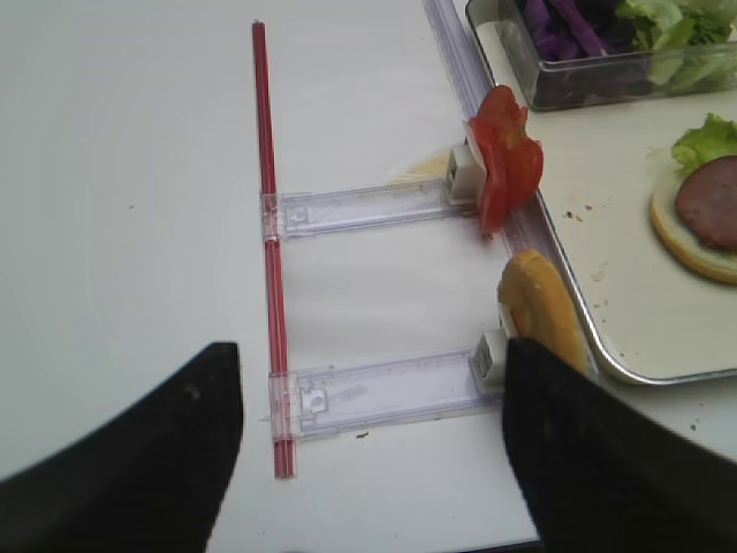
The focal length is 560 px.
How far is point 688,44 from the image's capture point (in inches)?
17.69

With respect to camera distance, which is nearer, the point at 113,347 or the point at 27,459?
the point at 27,459

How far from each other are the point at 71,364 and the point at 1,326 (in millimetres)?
59

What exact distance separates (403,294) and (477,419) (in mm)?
91

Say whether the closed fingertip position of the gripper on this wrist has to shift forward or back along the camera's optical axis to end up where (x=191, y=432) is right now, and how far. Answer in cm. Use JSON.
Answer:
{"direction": "back", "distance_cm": 3.0}

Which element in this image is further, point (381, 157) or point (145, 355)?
point (381, 157)

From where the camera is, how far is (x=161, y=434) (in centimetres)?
8.0

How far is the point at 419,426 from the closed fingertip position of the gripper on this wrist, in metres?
0.215

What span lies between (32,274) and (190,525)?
355 mm

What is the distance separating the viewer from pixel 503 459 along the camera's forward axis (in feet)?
1.021

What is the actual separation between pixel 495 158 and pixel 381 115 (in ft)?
0.415

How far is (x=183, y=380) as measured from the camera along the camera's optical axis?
0.318 ft

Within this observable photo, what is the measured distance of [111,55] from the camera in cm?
50.9

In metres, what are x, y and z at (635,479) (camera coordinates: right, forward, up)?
(0.031, 0.067, -0.027)

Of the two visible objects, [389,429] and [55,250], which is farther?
[55,250]

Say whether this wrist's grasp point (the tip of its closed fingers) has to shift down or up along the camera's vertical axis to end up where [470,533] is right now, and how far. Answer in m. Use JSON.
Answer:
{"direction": "down", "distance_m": 0.118}

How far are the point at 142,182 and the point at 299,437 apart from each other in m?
0.231

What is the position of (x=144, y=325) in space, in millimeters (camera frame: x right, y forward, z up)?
(-143, 361, -48)

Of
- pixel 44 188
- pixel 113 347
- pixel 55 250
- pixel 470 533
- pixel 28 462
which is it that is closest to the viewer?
pixel 470 533

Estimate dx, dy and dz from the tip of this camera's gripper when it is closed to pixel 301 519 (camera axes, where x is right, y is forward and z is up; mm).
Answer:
(-37, 176, -113)

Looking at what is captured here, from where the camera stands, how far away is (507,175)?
36.3cm

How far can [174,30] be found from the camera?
527 mm

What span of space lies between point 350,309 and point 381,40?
272 mm

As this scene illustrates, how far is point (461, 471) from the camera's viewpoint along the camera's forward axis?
12.13 inches

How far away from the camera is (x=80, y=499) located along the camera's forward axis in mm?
63

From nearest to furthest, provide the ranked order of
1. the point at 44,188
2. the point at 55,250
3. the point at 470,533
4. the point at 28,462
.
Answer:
1. the point at 470,533
2. the point at 28,462
3. the point at 55,250
4. the point at 44,188

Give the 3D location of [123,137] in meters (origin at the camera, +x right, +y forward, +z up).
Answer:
(-0.196, 0.453, 0.090)
